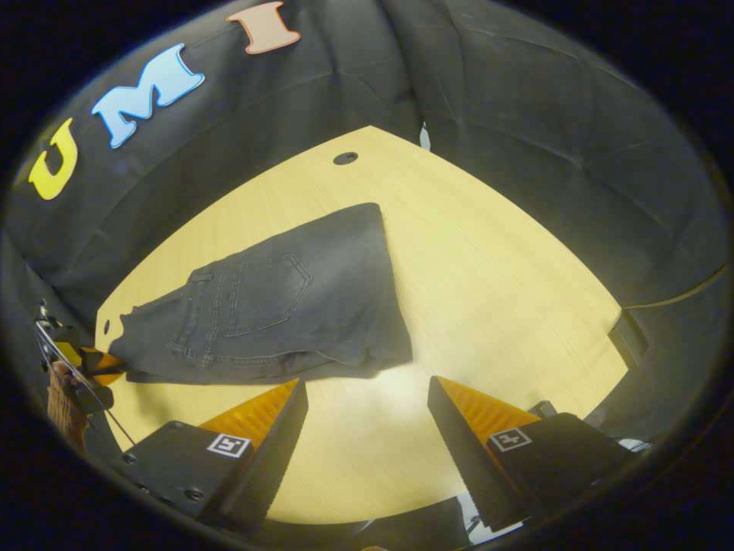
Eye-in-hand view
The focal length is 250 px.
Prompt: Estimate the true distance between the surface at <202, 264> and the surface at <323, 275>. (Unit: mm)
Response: 280

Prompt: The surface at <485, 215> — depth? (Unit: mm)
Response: 306

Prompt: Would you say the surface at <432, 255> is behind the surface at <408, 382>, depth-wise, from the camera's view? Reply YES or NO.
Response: YES

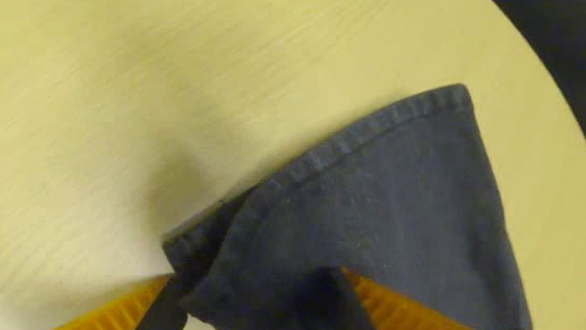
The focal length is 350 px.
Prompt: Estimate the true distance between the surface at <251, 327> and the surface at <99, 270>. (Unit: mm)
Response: 86

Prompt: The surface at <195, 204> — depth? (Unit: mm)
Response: 173

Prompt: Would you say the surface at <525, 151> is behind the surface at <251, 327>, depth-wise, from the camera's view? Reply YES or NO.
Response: YES

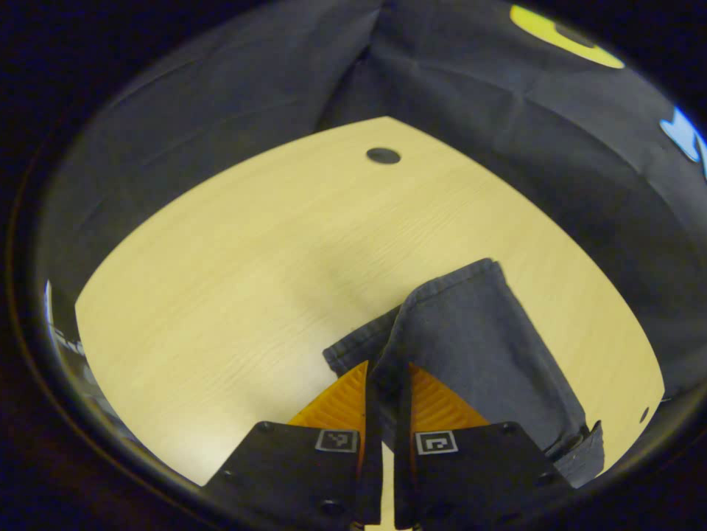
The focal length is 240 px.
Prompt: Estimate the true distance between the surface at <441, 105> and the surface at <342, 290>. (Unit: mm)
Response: 640

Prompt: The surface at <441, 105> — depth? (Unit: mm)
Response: 489

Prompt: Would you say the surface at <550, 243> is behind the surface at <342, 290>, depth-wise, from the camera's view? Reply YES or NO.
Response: YES

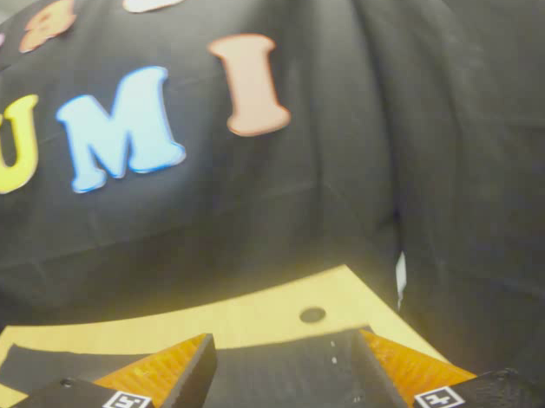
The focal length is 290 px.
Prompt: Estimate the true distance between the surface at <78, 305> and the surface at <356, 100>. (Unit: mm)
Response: 1058

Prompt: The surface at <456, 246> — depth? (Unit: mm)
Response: 560

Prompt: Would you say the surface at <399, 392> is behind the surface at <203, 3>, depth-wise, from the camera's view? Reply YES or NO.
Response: NO

